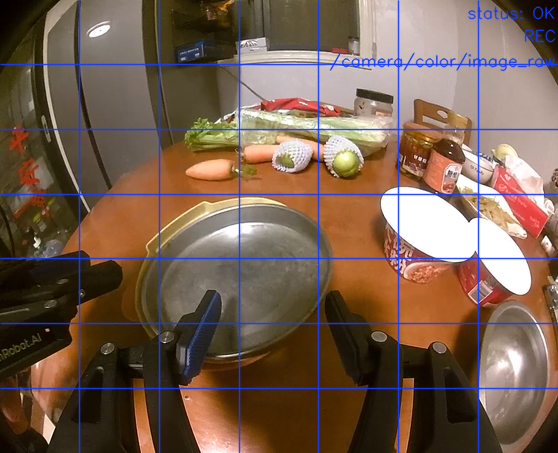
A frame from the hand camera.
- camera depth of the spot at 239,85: 106.6 centimetres
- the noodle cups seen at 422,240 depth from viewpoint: 14.9 centimetres
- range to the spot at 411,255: 15.7 centimetres
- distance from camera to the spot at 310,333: 15.1 centimetres
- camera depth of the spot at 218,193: 29.6 centimetres
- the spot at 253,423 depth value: 10.2 centimetres
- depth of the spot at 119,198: 30.8 centimetres
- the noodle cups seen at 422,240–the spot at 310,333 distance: 11.8 centimetres
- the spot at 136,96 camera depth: 56.5 centimetres
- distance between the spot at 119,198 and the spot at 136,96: 60.1 centimetres
